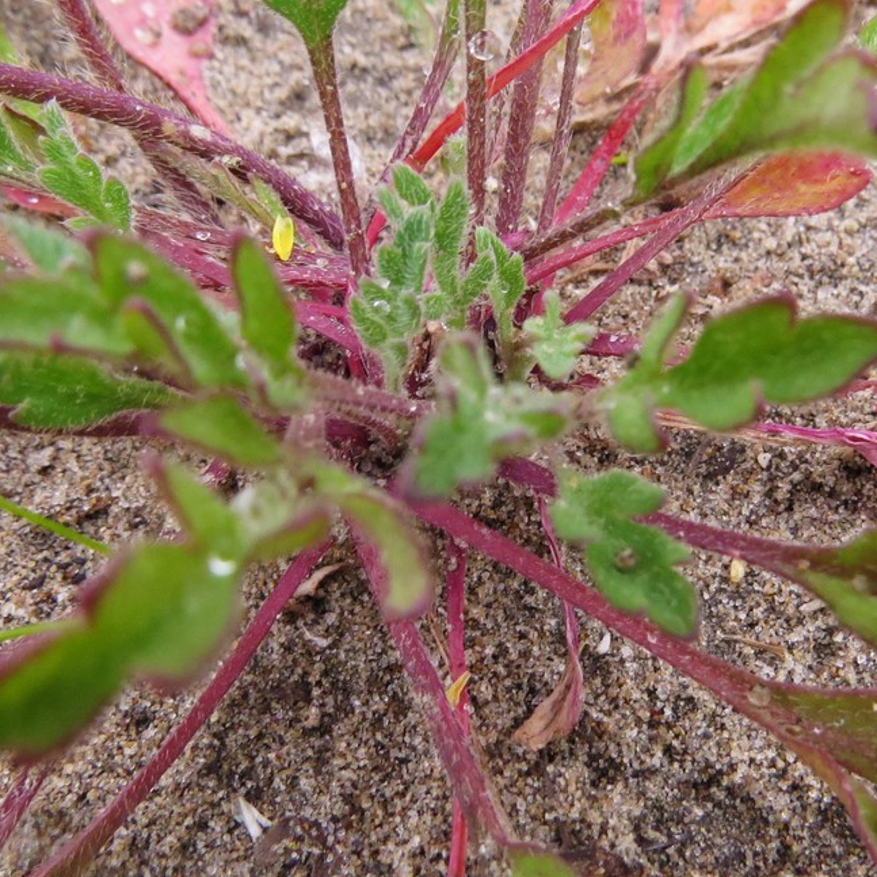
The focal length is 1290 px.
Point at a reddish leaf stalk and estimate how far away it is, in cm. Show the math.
Position in the image: (439, 712)
Edge pixels: (361, 541), (496, 841)
Size in the image = √((496 - 361)² + (841 - 541)²) = 329 px
Actual size ≈ 1.8 cm
Depth = focal length × actual size / size in the image = 1290 × 1.8 / 329 = 7.1 cm
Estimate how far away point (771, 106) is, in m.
0.062
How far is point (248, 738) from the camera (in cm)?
8.2
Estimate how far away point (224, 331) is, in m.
0.058
